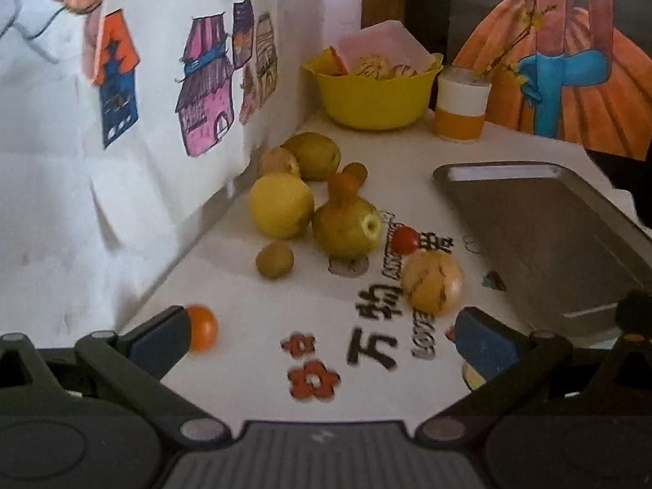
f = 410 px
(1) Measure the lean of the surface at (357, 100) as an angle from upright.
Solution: Roughly 23 deg
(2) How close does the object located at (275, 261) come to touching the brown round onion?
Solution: Roughly 82mm
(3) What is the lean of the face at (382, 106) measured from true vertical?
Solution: Roughly 23 deg
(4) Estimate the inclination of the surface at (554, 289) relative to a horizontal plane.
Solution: Roughly 2 deg
